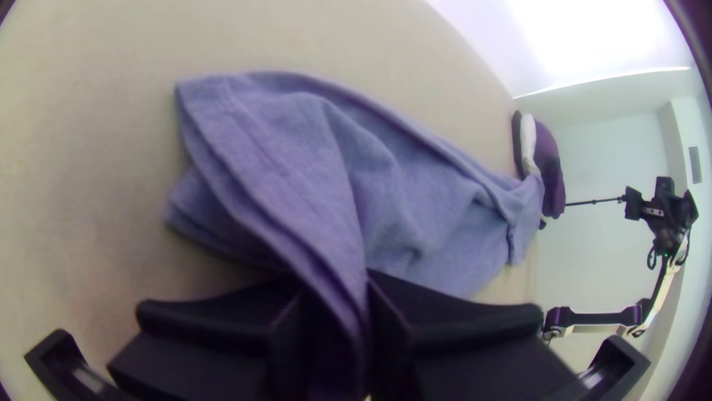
Say the depth of the point at (229, 44).
Answer:
About 9.9 cm from the camera.
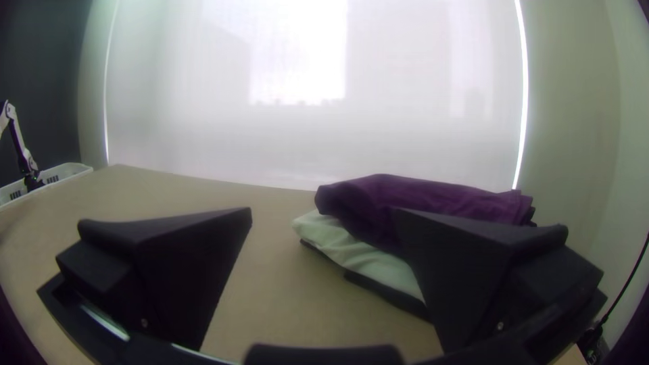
Say the depth of the point at (313, 253).
Answer:
About 31.8 cm from the camera.
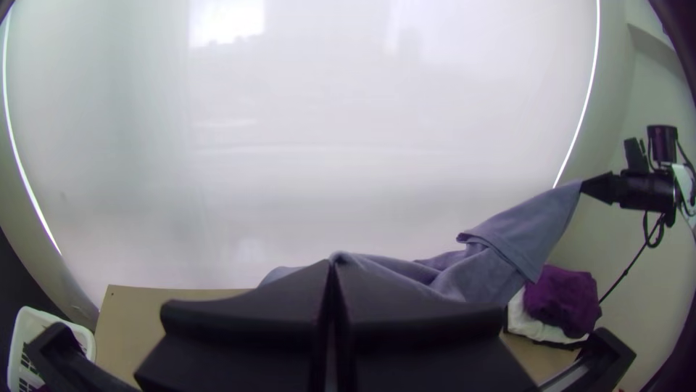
Say the depth of the point at (164, 218).
Answer:
About 46.2 cm from the camera.
